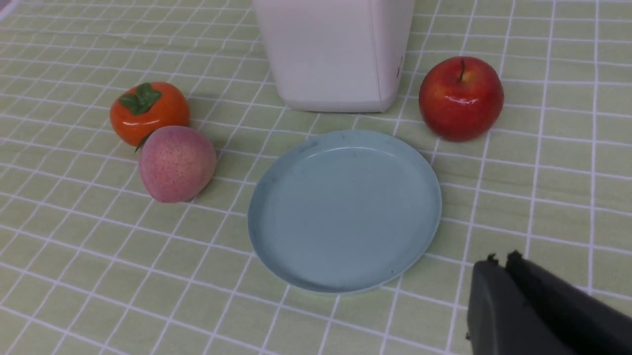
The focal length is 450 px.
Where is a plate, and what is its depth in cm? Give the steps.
Position in the image: (345, 206)
Edges: (248, 223), (441, 200)
Span in pixels = √((441 − 248)² + (223 − 200)²) = 194 px
True span ≈ 18.6 cm
Depth = focal length × true span / span in pixels = 450 × 18.6 / 194 = 43.1 cm
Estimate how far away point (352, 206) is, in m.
0.440
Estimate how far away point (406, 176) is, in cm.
44.5
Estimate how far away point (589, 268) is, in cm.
35.8
